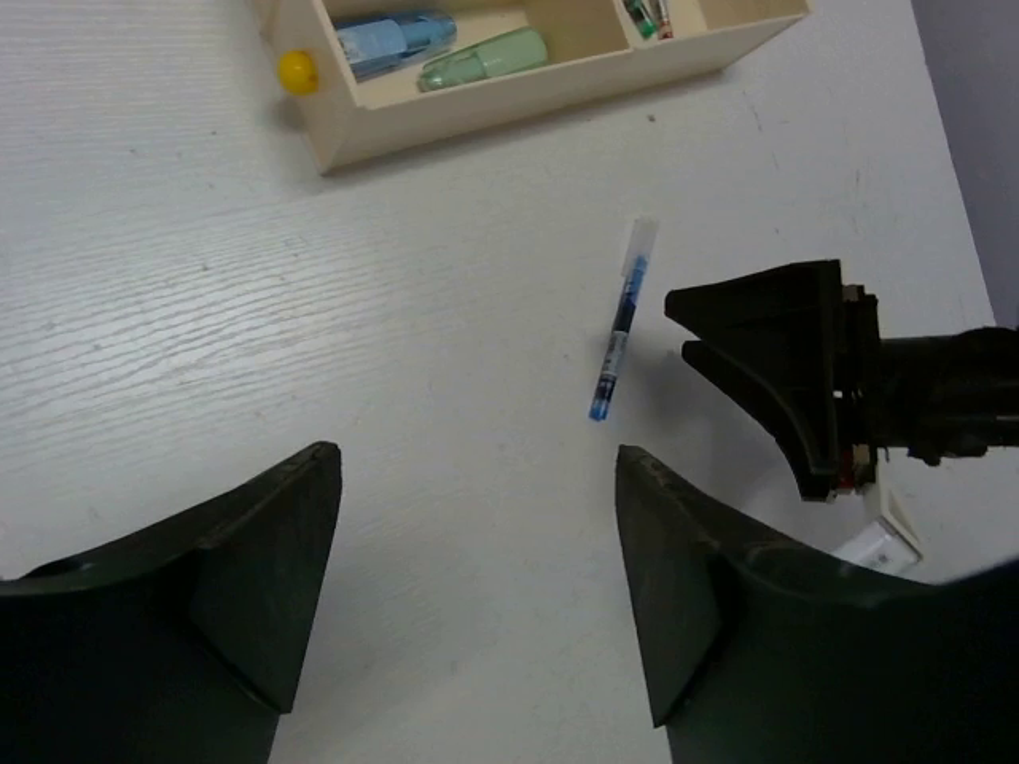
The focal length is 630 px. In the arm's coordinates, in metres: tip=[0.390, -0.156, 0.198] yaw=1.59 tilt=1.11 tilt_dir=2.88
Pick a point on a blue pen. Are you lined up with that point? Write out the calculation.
Blue pen: at (645, 226)
Spot straight below the gripper: (310, 469)
Gap right in the picture ~ 0.211 m
Gap up in the picture ~ 0.166 m
Picture right, in the arm's axes = (cos(yaw), sin(yaw)) = (cos(1.59), sin(1.59)) = (-0.019, 1.000)
Picture up, in the arm's axes = (-sin(yaw), cos(yaw)) = (-1.000, -0.019)
Move = gap right * picture right + gap up * picture up = 0.211 * (-0.019, 1.000) + 0.166 * (-1.000, -0.019) = (-0.170, 0.208) m
Goal = tip + move = (0.390, -0.156) + (-0.170, 0.208) = (0.220, 0.052) m
Distance to move = sqrt((-0.170)**2 + 0.208**2) = 0.269 m
Lined up (within 0.02 m)? 0.269 >= 0.02, so no
